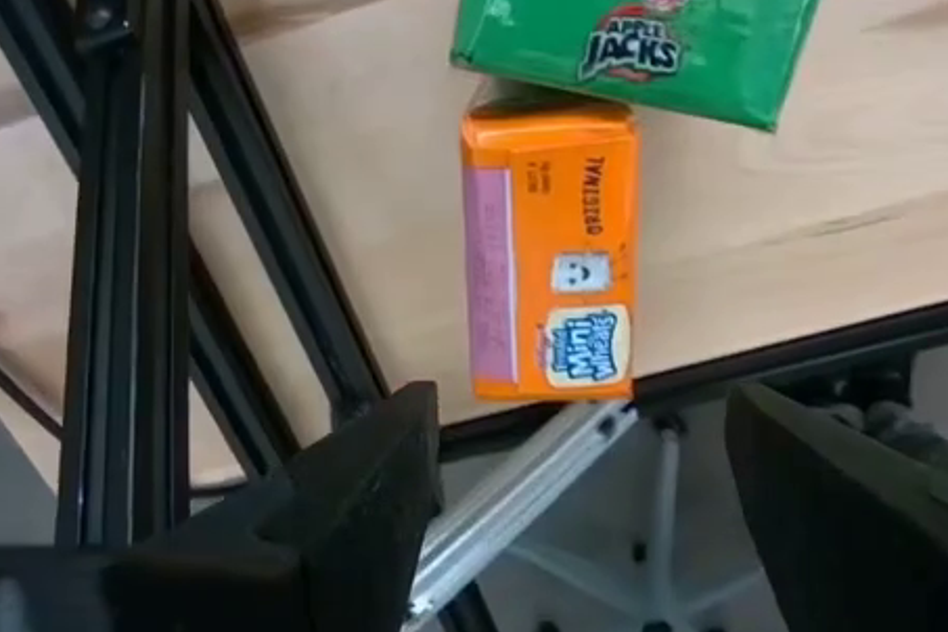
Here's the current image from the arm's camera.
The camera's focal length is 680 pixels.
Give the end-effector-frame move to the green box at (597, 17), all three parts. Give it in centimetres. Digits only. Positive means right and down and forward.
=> [0, -6, 5]
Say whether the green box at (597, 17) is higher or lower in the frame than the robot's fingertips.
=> higher
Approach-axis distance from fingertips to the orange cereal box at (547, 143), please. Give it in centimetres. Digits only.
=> 5
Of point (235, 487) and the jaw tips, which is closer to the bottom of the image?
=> point (235, 487)
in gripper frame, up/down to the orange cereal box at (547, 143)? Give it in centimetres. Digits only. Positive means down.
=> -4
